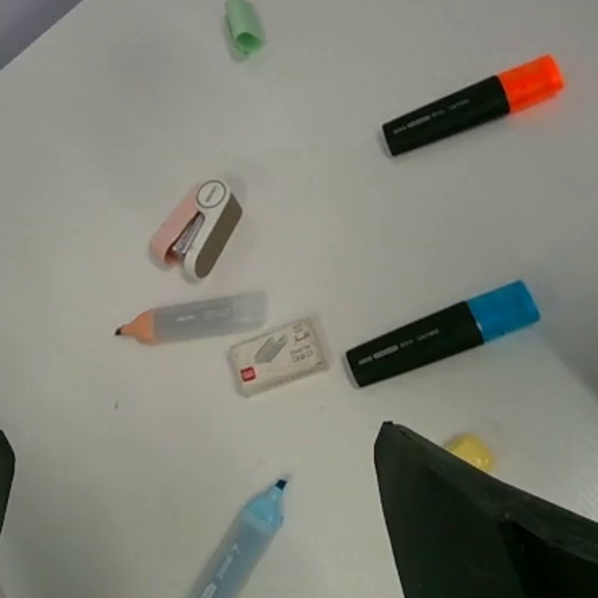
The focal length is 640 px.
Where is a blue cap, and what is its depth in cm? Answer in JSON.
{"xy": [503, 310], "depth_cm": 34.3}
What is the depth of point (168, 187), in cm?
46.3
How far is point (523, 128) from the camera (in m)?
0.385
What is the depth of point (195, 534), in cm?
38.0
